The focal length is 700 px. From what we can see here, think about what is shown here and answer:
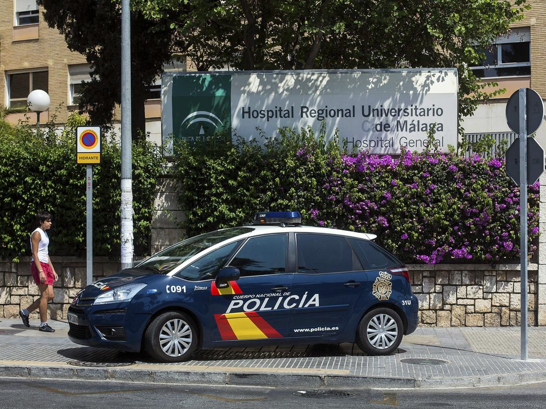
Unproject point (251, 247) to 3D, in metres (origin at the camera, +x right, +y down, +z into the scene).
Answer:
(-0.25, 0.52, 8.41)

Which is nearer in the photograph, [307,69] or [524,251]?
[524,251]

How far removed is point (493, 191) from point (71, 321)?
263 inches

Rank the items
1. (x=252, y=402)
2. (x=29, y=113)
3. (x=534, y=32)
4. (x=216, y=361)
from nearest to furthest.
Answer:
(x=252, y=402) < (x=216, y=361) < (x=534, y=32) < (x=29, y=113)

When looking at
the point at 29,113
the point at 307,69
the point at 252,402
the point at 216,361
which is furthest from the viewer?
the point at 29,113

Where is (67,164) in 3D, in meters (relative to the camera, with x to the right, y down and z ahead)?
(-3.37, -0.66, 11.50)

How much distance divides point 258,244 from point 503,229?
4.63 meters

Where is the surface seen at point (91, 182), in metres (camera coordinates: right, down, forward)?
(-2.73, -0.33, 10.57)

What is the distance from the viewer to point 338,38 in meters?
15.9

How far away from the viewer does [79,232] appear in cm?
1157

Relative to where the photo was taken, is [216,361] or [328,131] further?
[328,131]

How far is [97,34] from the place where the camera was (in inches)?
617

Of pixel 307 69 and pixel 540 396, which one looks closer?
pixel 540 396

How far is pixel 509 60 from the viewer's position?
73.0 feet

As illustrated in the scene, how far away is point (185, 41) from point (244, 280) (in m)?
9.58

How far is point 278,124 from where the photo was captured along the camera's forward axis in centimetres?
1203

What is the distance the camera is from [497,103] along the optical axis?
2221cm

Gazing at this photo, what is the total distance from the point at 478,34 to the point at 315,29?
12.7 ft

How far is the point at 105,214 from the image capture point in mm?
11570

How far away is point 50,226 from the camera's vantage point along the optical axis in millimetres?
11607

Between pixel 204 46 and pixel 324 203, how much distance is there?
6726 mm

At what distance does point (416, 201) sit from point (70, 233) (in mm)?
5677

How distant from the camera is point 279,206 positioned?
1120 cm
